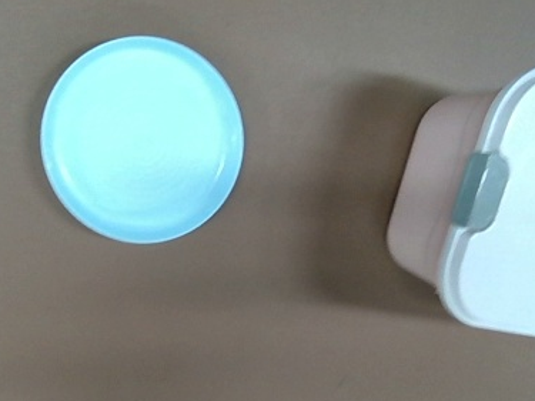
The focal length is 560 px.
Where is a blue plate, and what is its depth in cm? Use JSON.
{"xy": [143, 123], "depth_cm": 51.3}
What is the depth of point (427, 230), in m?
0.540
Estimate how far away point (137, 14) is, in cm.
48.9
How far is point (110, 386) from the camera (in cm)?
58.4
